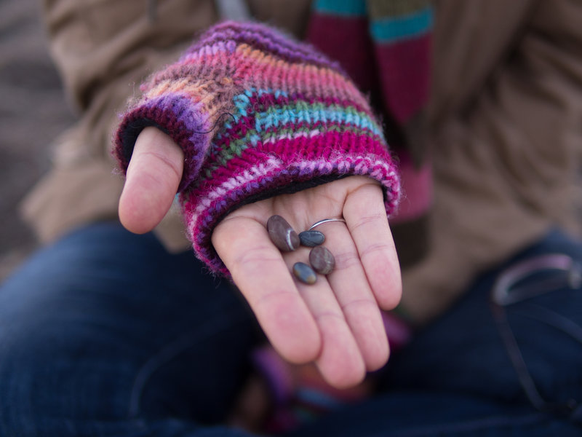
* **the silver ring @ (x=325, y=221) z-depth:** 29.9 cm
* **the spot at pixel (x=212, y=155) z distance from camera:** 29.7 cm
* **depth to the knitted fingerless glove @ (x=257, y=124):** 30.2 cm
